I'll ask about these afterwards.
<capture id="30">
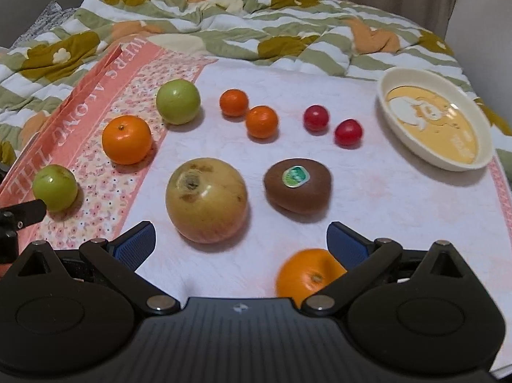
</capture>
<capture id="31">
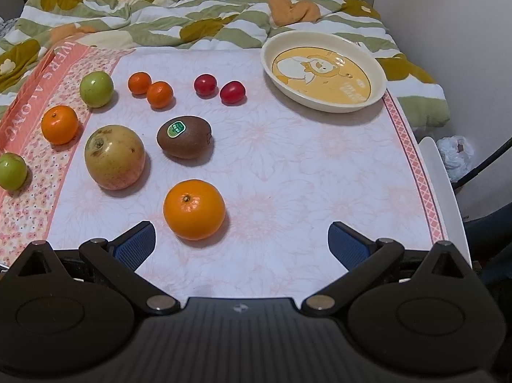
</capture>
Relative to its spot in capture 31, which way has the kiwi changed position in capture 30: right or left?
Right.
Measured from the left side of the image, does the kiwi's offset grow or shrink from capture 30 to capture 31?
Shrink.
